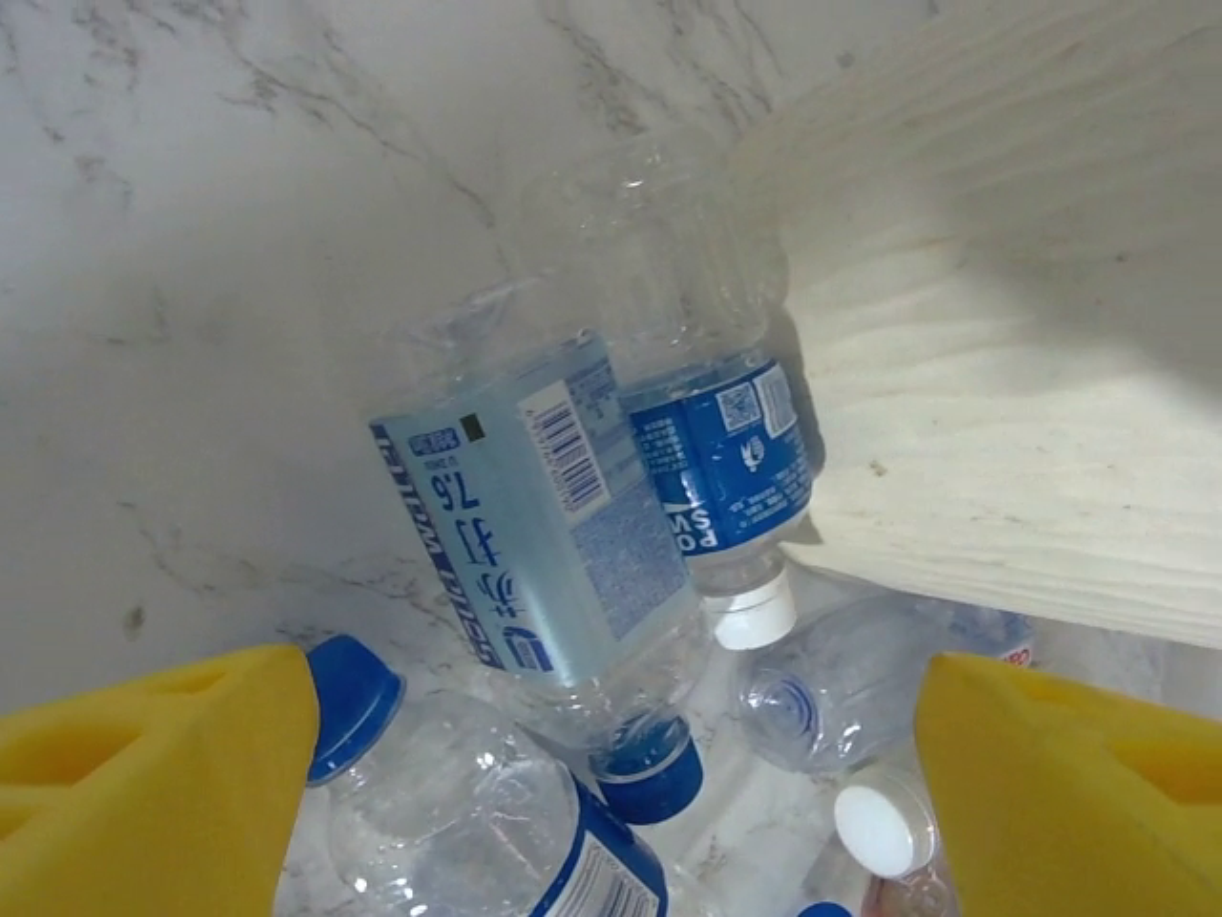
Suppose you skip the Pocari Sweat bottle at 634,220 except when it is farther from the camera than the blue cap at 358,688. Do you skip the Pocari Sweat bottle at 634,220? No.
If you pan a magnifier upward starting at the photo's bottom edge, which of the Pocari Sweat bottle at 634,220 or the blue-labelled bottle at 503,434 does it pass over first? The blue-labelled bottle.
If this photo were printed and then turned round through a half circle, which side would the blue cap at 358,688 be on, left or right? Right.
If the darker blue label at 722,449 is tapped gently on its left side as the camera sees it, so it shifts a bit, are the blue-labelled bottle at 503,434 and the darker blue label at 722,449 closer together or further apart afterwards? Further apart.
Someone behind the camera has a finger on the blue cap at 358,688. Should I tell them to slide it right or left to reach the darker blue label at 722,449? Right.
